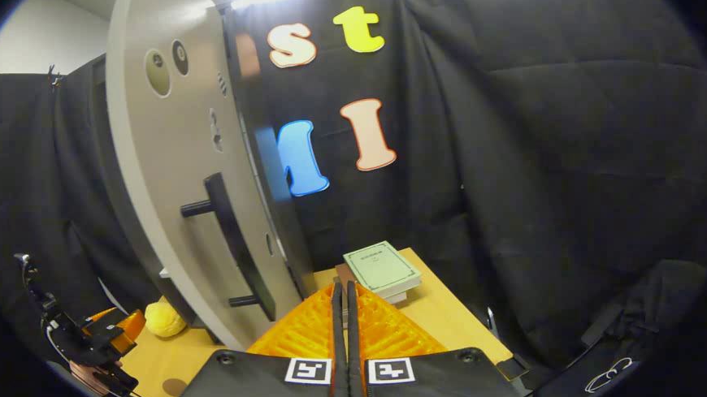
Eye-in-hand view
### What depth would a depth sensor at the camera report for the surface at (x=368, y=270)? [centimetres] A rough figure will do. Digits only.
78

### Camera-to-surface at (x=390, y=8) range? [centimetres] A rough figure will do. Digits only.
86

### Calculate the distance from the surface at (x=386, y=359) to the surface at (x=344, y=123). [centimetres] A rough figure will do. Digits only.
91

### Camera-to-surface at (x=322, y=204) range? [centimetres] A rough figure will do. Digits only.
93

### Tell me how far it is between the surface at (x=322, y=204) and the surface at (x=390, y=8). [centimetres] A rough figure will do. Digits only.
103

